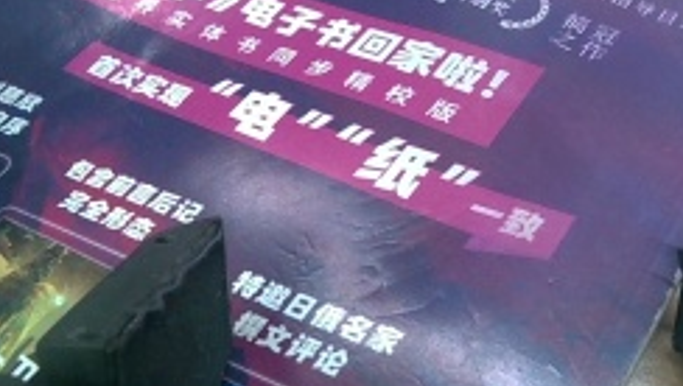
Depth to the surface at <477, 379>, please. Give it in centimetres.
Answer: 9.1 cm.
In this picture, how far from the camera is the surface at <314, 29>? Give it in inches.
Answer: 5.5 in.
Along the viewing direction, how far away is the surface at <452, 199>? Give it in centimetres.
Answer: 10.9 cm.
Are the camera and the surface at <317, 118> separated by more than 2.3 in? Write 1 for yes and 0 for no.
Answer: 1
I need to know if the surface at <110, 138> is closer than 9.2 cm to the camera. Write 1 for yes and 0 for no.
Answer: 0
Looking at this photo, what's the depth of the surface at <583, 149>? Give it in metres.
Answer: 0.110 m.
